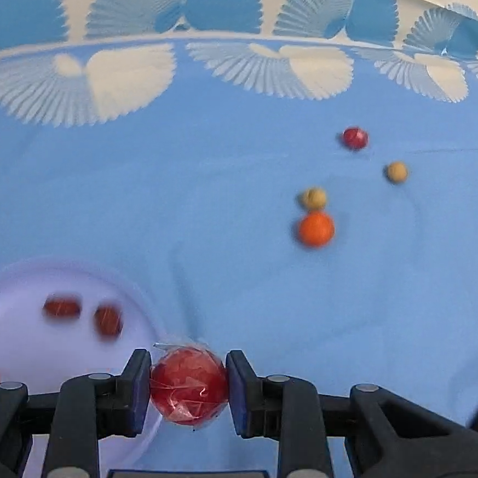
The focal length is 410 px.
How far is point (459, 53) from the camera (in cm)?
69.8
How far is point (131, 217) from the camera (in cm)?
41.7
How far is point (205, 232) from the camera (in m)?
0.413
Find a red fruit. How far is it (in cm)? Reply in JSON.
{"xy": [189, 383], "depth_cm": 13.3}
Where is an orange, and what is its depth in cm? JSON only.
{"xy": [316, 229], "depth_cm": 39.9}
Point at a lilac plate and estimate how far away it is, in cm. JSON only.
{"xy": [0, 330], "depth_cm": 33.2}
